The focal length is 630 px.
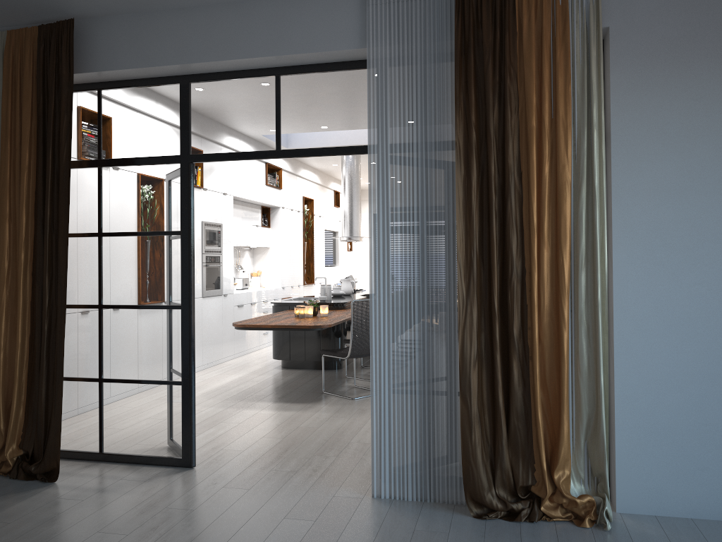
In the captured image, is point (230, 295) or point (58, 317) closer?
point (58, 317)

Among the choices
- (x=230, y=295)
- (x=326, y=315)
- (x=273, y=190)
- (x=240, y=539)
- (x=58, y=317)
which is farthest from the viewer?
(x=273, y=190)

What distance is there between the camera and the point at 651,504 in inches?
135

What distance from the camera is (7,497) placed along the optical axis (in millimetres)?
3779

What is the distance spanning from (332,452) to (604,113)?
2.96 metres

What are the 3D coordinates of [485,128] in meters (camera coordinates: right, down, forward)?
(0.71, -0.71, 3.54)

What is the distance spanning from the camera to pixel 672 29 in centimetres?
342

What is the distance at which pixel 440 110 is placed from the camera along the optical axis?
3676 mm

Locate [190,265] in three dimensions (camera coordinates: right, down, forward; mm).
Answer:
(-1171, 76, 4280)

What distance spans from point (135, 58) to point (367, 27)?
1592 millimetres

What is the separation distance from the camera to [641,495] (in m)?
3.43

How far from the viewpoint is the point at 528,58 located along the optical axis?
3.50 m

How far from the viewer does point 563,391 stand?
3.36 m

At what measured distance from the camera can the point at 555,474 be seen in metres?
3.36

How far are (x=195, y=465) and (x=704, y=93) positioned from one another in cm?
388

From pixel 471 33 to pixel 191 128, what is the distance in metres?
1.99

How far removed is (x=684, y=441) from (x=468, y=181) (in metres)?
1.83

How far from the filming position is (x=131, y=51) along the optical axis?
417 centimetres

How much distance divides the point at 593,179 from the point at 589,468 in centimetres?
158

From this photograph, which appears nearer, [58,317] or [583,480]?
[583,480]

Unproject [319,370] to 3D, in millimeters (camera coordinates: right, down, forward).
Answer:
(-536, 1501, 8126)

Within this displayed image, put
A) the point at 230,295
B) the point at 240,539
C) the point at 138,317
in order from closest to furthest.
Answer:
1. the point at 240,539
2. the point at 138,317
3. the point at 230,295

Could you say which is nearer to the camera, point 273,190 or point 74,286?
point 74,286
